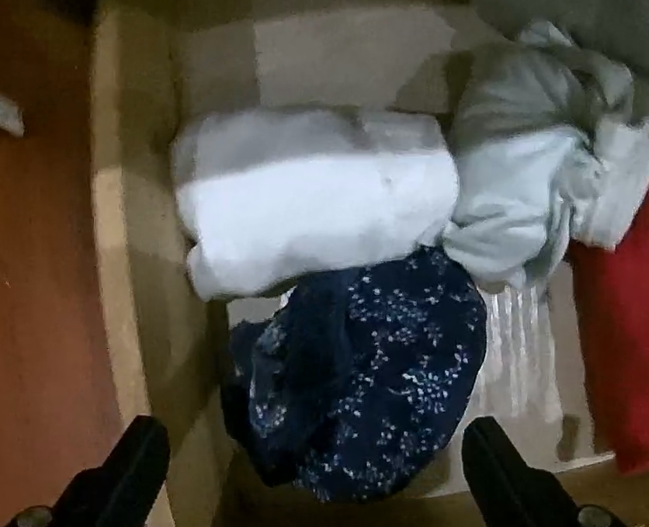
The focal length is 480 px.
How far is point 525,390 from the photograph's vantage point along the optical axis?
0.180m

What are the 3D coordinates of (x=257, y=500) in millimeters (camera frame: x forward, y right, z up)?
(180, -28, -98)

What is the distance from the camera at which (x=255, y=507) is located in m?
0.180

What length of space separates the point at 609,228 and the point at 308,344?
0.337 feet

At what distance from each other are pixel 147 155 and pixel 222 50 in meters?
0.072

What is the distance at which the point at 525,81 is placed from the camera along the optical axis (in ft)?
0.472

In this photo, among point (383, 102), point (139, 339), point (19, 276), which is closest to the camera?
point (139, 339)

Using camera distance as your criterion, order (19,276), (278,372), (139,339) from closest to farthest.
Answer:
1. (139,339)
2. (278,372)
3. (19,276)

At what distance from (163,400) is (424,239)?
93 millimetres

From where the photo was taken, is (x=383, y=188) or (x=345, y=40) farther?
(x=345, y=40)

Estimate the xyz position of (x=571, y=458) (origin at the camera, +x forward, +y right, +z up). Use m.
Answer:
(0.175, 0.108, -0.083)

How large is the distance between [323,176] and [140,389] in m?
0.082

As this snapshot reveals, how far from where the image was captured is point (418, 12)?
7.25 inches

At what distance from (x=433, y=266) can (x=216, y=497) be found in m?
0.112

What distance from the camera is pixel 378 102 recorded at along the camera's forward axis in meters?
0.184

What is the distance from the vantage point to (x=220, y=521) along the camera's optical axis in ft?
0.505

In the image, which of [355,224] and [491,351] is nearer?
[355,224]

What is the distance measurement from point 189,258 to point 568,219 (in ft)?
0.399

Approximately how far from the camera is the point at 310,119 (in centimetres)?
15.4

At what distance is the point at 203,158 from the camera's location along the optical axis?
0.148m

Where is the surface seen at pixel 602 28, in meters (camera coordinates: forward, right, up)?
(0.143, 0.105, 0.090)

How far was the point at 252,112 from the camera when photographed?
0.514ft

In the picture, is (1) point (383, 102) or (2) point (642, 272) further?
(1) point (383, 102)
